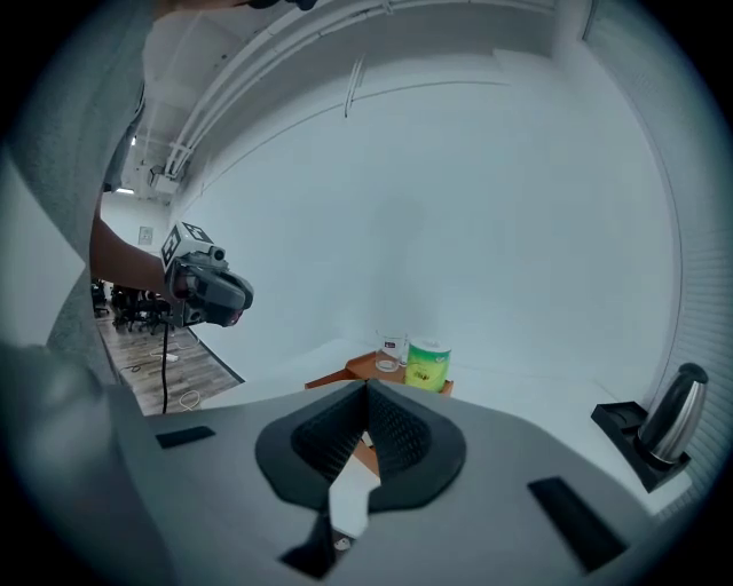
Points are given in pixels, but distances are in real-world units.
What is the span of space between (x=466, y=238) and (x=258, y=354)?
4.839 ft

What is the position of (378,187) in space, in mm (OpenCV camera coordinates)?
(54, -481, 702)

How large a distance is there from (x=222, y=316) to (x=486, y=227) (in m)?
0.79

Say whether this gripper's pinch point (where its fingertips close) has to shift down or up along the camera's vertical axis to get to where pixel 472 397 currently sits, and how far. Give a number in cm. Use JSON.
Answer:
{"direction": "down", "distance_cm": 24.7}

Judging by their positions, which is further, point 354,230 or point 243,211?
point 243,211

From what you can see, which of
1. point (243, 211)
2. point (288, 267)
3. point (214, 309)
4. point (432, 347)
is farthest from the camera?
point (243, 211)

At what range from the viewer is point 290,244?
0.93 m

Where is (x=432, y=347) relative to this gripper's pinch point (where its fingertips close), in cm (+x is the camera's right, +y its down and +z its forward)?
(14.6, 6.0, 23.7)

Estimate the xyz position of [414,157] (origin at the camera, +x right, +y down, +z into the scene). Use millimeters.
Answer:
(208, -600, 627)

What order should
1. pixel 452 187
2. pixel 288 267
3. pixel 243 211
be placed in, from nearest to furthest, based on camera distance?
1. pixel 452 187
2. pixel 288 267
3. pixel 243 211

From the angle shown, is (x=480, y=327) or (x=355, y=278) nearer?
(x=480, y=327)

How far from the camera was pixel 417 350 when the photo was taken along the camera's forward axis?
34.4 centimetres

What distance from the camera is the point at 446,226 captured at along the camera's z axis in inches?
23.68

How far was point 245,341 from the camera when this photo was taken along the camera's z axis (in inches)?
47.90

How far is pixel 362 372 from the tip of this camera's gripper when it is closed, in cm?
34.5

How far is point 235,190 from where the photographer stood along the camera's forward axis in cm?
124.7

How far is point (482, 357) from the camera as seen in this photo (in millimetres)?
566

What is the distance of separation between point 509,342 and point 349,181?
983 mm

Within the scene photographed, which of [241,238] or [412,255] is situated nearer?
[412,255]

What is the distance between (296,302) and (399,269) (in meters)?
0.60

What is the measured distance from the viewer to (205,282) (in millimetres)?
177

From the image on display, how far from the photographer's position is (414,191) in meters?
0.64

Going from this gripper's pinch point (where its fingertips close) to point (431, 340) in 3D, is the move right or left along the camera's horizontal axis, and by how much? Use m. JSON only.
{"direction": "right", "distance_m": 0.158}

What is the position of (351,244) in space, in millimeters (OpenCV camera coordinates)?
(-71, -228, 770)

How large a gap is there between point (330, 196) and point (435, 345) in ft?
2.73

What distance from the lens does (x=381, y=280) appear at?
0.72m

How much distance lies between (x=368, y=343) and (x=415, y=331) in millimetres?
221
